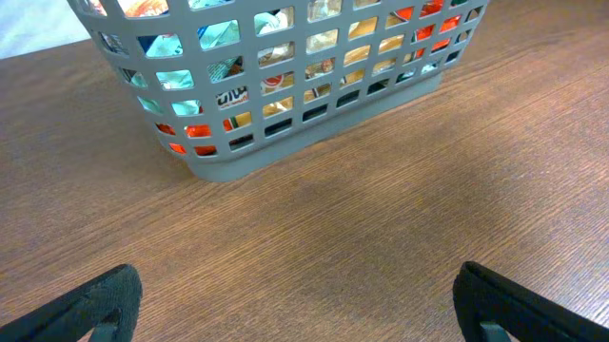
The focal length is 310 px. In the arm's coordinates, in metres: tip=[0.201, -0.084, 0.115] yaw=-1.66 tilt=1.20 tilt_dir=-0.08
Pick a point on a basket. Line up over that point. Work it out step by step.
Basket: pixel (231, 122)
Going straight down, the gripper lands: below the image
Gap right in the image ~ -0.056 m
Gap up in the image ~ 0.145 m
Image right, in the arm's axes = (cos(yaw), sin(yaw)) = (cos(-1.66), sin(-1.66)) = (-0.089, -0.996)
Image up, in the arm's axes = (-sin(yaw), cos(yaw)) = (0.996, -0.089)
Move = gap right * image right + gap up * image up = -0.056 * (-0.089, -0.996) + 0.145 * (0.996, -0.089) = (0.149, 0.043) m
Goal = tip + move = (0.201, -0.084) + (0.149, 0.043) = (0.350, -0.041) m
Length of the move = sqrt(0.149**2 + 0.043**2) = 0.155 m
Lined up to begin with (within 0.02 m)? 0.155 >= 0.02, so no
